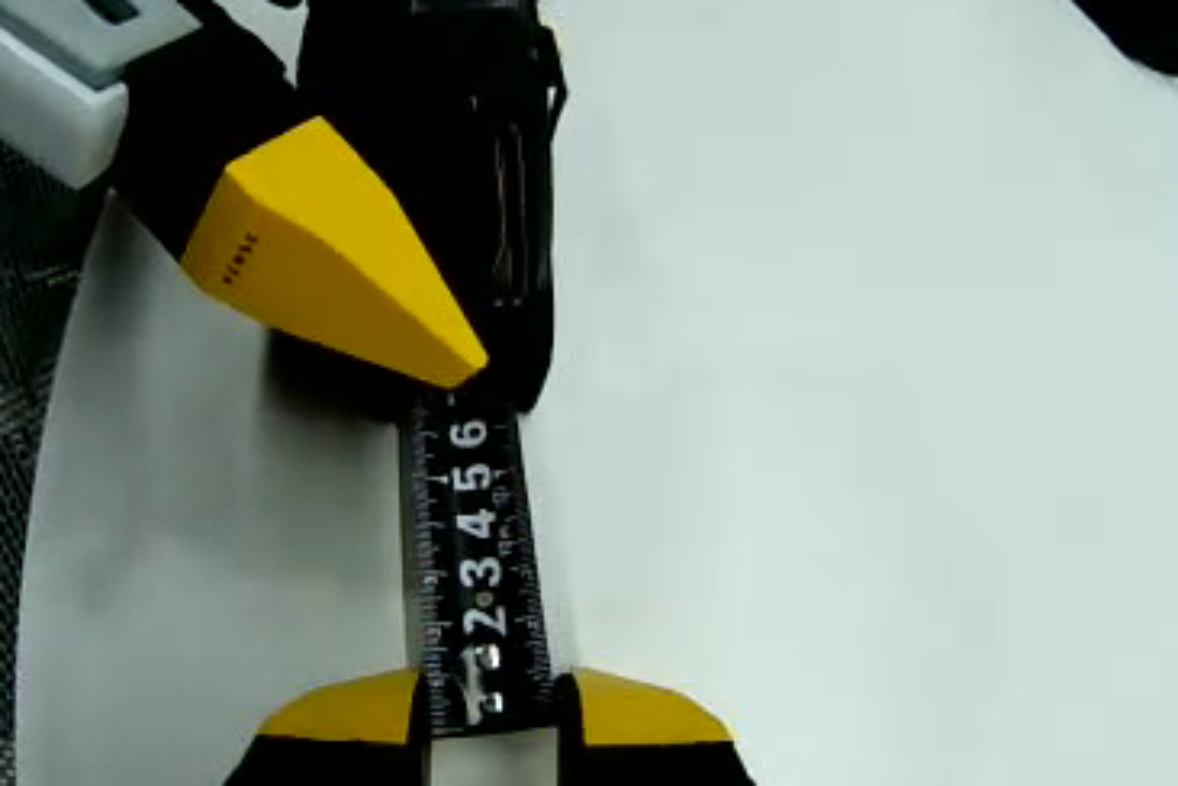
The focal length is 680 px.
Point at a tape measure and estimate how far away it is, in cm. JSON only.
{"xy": [484, 658], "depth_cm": 10.9}
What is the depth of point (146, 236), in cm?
19.3
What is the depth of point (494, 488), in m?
0.126
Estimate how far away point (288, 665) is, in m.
0.129
